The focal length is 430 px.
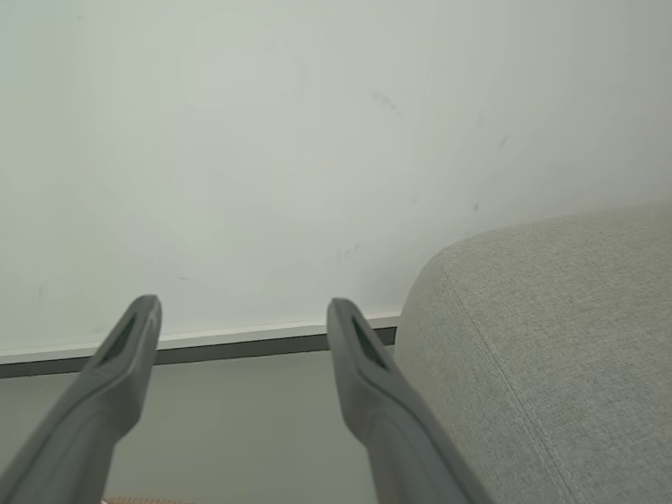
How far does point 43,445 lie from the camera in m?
0.058

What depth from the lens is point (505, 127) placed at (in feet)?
2.084

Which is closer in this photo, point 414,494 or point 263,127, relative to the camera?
point 414,494

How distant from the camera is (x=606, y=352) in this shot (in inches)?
11.23

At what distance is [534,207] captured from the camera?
0.698 metres

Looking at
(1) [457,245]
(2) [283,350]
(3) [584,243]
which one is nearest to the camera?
(3) [584,243]

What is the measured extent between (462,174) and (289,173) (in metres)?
0.249

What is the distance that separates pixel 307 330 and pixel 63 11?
23.71 inches

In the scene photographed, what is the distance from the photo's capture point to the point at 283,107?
588mm

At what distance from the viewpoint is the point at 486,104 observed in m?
0.617

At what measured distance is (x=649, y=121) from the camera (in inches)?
25.69

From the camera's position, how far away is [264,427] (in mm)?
652

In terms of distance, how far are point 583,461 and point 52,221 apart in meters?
0.726

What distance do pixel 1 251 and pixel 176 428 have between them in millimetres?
437

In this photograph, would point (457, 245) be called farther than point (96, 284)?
No

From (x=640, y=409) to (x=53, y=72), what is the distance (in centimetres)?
69.9

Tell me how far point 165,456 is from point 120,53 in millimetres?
594

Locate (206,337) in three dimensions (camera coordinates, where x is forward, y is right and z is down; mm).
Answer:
(751, -240, 158)

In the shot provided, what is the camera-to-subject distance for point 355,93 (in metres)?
0.591

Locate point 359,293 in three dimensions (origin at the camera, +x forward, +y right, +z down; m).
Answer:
(0.743, 0.037, 0.072)

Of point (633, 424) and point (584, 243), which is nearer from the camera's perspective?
point (633, 424)

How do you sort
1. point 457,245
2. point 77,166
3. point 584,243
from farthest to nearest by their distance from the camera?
point 77,166 > point 457,245 > point 584,243

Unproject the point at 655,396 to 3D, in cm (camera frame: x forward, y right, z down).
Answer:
(25.2, 17.2, 7.8)
